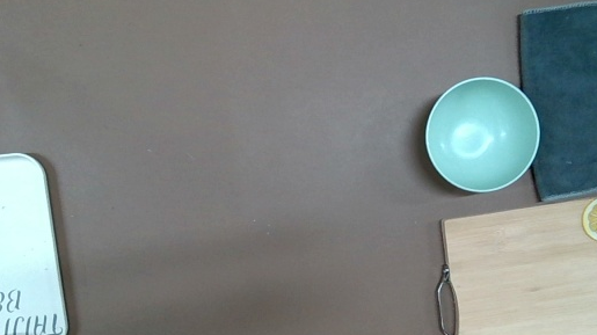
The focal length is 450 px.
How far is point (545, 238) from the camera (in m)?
0.574
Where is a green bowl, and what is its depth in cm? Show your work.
Location: (483, 124)
Edge pixels: (441, 175), (523, 93)
Size in the image = sqrt((523 - 441)**2 + (175 - 93)**2) = 116 px
Physical size ~ 13.3 cm
Depth = focal length * physical size / size in the image = 450 * 13.3 / 116 = 51.6 cm
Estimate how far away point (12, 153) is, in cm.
58.0
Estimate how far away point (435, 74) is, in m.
0.571
